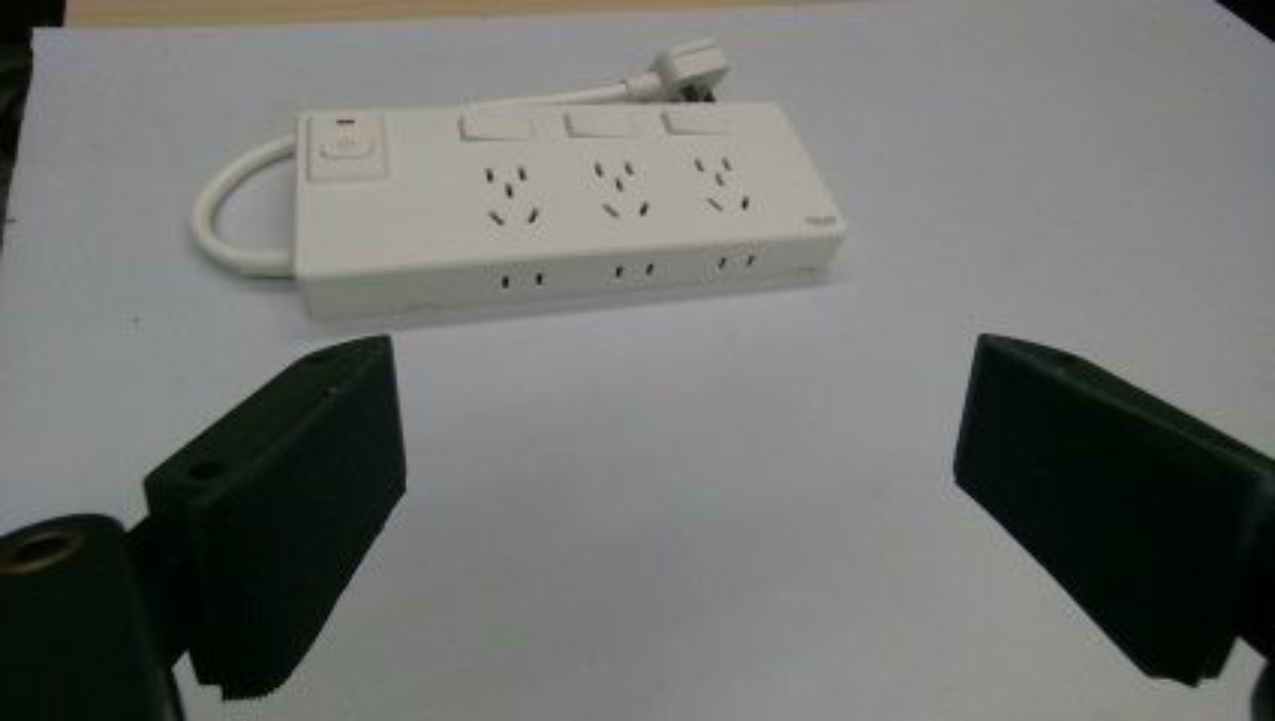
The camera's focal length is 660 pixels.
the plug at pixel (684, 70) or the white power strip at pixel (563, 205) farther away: the plug
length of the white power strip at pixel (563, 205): 9.9 inches
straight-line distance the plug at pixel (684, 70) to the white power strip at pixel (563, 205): 4.0 inches
